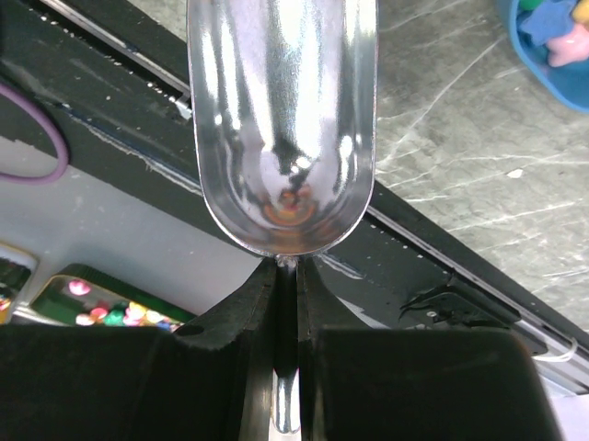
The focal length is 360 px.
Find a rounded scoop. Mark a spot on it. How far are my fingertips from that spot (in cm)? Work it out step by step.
Where the fingertips would meet: pixel (288, 263), depth ≈ 14.9 cm
Rounded scoop: pixel (282, 69), depth ≈ 10.7 cm
Ahead = object depth − fingertip depth = 10.7 − 14.9 = -4.2 cm
Right of the fingertips ≈ 0.0 cm
Down from the fingertips ≈ -6.3 cm
Straight-line distance = √(ahead² + right² + down²) = √((-4.2)² + 0.0² + (-6.3)²) = 7.6 cm
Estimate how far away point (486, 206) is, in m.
0.284
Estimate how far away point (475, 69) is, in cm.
20.4
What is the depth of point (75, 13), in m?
0.213
